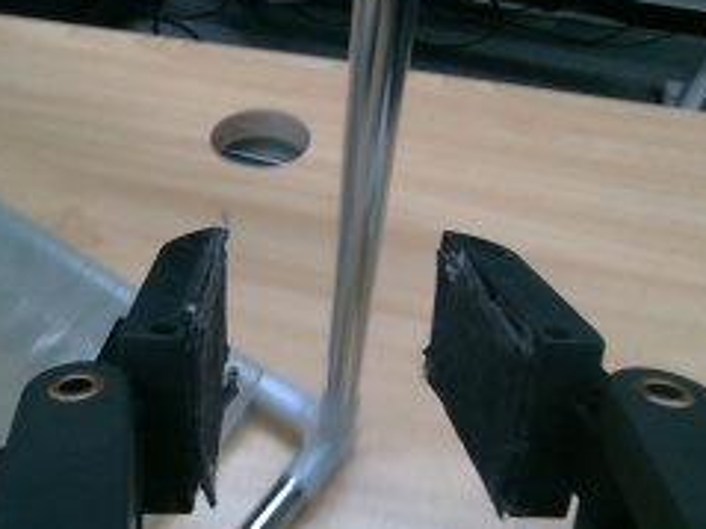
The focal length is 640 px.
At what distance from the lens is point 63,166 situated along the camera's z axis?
28.9cm

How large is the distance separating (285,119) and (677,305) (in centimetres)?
19.7

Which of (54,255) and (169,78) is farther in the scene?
(169,78)

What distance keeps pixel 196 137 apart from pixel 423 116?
0.12m

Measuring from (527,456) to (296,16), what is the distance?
6.053 ft

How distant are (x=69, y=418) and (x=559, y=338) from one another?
5.6 centimetres

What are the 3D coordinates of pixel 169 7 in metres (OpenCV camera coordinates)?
(-0.516, -0.725, 1.756)

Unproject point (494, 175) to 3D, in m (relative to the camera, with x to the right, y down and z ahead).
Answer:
(0.065, -0.042, 0.310)

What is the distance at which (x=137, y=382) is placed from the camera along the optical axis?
0.07 metres

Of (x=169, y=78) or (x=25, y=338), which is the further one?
(x=169, y=78)

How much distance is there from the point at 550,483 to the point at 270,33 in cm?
175.3

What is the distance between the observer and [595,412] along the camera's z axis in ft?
0.26

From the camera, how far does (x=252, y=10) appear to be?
1.75m

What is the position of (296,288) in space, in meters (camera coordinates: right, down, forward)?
(-0.022, 0.009, 0.251)

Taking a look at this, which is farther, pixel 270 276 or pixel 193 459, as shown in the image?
pixel 270 276

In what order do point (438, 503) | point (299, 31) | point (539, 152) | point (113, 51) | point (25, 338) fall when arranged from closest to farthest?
point (438, 503)
point (25, 338)
point (539, 152)
point (113, 51)
point (299, 31)

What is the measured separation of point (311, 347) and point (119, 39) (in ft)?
0.83

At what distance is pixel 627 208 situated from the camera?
302mm

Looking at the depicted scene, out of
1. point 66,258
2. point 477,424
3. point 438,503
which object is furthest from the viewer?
point 66,258

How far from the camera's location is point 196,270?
89 millimetres

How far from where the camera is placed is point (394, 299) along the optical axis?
25.2cm

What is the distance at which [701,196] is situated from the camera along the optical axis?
312 millimetres

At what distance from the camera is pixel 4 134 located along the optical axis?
0.993ft
